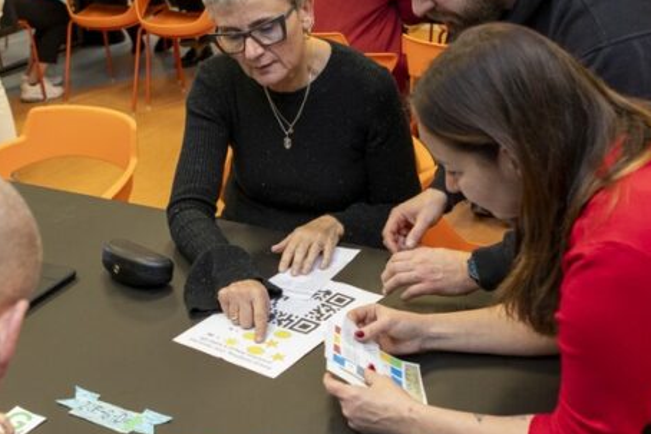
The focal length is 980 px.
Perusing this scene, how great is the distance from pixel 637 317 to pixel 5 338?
2.31 ft

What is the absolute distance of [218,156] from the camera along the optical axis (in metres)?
2.18

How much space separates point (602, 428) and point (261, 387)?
523 millimetres

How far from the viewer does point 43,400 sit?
4.87 feet

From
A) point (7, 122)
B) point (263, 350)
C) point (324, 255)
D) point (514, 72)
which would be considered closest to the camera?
point (514, 72)

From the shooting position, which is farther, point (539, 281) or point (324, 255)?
point (324, 255)

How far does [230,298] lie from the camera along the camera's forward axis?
170 cm

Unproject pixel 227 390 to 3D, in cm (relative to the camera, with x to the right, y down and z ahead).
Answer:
(-15, 27, 149)

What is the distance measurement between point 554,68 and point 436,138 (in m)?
0.17

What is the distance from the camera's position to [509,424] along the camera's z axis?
4.23 feet

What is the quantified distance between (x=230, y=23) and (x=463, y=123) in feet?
3.00

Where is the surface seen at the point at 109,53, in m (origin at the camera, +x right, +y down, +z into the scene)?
(-1.52, -1.15, 6.92)

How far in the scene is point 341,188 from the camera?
7.21 ft

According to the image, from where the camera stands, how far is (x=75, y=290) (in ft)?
6.07

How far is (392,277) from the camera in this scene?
1.72 m

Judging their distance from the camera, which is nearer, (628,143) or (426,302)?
(628,143)

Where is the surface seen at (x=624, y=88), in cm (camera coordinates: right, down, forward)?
(49, -21, 164)

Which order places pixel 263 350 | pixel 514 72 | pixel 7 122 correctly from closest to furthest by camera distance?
pixel 514 72 < pixel 263 350 < pixel 7 122

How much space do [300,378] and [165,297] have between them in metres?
0.41

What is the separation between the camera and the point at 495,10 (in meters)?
1.80

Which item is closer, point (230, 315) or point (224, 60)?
point (230, 315)

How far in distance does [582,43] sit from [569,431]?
2.37ft

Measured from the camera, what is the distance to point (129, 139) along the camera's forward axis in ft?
8.79
